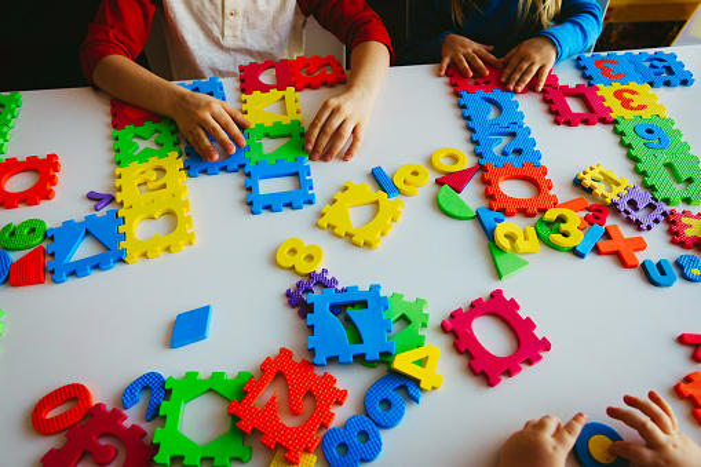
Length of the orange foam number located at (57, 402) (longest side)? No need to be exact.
Maybe 6 centimetres.
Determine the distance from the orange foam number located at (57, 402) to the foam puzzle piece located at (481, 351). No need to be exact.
43 centimetres
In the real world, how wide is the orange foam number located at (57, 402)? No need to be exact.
4 centimetres
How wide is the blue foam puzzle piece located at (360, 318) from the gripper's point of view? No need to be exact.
It measures about 9 centimetres.
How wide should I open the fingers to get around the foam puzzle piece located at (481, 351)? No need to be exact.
Maybe 9 centimetres.
